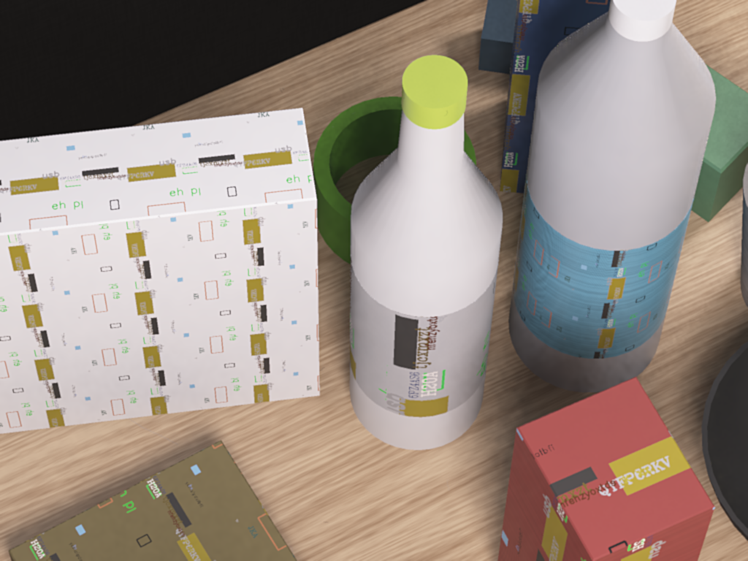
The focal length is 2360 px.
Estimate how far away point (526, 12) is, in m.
1.258
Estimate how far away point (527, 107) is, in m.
1.333
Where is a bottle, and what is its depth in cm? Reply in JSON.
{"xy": [423, 272], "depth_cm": 115.9}
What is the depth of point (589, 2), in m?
1.246
